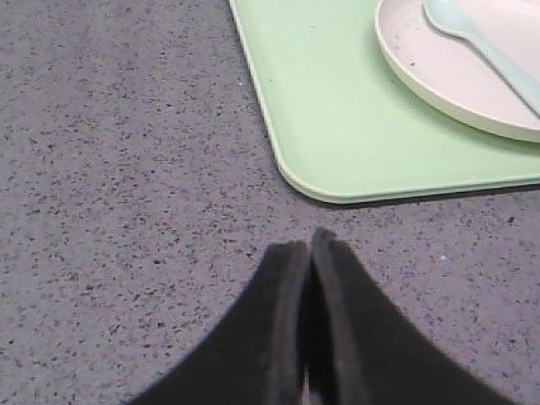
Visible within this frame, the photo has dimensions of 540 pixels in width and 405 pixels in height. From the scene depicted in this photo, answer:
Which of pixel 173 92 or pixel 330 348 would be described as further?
pixel 173 92

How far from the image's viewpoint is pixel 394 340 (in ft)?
0.270

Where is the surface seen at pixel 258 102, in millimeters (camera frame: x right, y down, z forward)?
(-7, -62, 383)

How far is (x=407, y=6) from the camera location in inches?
18.45

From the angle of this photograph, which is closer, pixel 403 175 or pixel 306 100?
pixel 403 175

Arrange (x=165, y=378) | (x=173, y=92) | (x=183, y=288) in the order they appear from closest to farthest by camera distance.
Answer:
(x=165, y=378) < (x=183, y=288) < (x=173, y=92)

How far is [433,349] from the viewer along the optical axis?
8.1 centimetres

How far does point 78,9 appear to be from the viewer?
0.451 meters

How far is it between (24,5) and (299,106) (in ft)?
0.707

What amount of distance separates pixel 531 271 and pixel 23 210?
0.860ft

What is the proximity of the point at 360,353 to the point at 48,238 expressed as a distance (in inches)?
10.41

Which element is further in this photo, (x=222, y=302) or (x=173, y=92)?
(x=173, y=92)

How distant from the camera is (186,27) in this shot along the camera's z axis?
1.472 ft

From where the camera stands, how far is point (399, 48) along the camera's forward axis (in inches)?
17.44

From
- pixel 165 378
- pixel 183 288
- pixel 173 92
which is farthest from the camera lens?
pixel 173 92

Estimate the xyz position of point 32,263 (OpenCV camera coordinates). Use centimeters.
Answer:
(-11.1, 2.8, 30.5)

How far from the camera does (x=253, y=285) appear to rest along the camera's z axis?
0.103 metres

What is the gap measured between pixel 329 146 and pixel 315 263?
0.269 meters

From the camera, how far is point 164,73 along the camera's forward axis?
411 mm

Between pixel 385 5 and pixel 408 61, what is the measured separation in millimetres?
48

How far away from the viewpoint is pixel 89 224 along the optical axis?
323 mm

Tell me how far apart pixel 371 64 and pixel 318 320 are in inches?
14.05

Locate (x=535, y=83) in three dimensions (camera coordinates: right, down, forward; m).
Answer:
(0.184, -0.082, 0.417)
